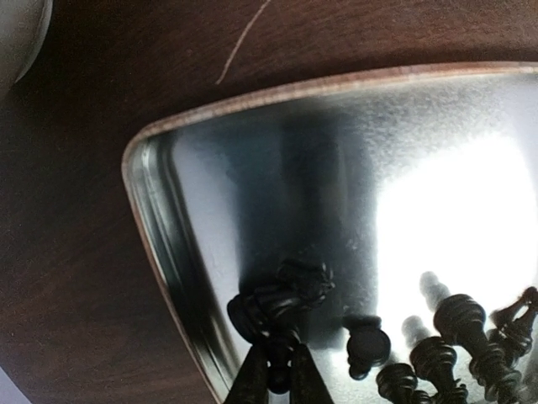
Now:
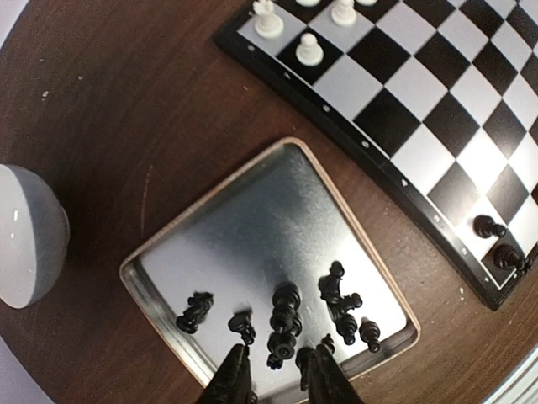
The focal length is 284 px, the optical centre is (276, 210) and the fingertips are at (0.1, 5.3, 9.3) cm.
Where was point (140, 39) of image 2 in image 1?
out of view
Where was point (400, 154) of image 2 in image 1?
out of view
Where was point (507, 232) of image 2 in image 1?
out of view
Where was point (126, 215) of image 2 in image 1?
[195, 22]
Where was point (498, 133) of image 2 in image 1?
out of view
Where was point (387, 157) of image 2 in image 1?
out of view
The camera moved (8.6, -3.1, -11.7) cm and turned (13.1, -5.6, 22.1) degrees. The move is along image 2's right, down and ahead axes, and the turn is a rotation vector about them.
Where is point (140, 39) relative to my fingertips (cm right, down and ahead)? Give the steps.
In image 1: out of view, so can't triangulate
Estimated depth ~ 18.8 cm
Right of the camera ~ -11.3 cm
Down from the camera ~ -14.1 cm
From the fingertips = (right, down, depth) - fingertips = (-11.3, -14.1, 18.8) - (0.1, 5.3, 9.3) = (-11.4, -19.4, 9.5) cm
Between the fingers? no
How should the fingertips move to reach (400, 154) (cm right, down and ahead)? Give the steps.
In image 1: out of view, so can't triangulate
Estimated depth ~ 15.8 cm
Right of the camera ~ 7.5 cm
Down from the camera ~ -3.4 cm
From the fingertips = (right, down, depth) - fingertips = (7.5, -3.4, 15.8) - (0.1, 5.3, 9.3) = (7.4, -8.7, 6.5) cm
Between the fingers? no
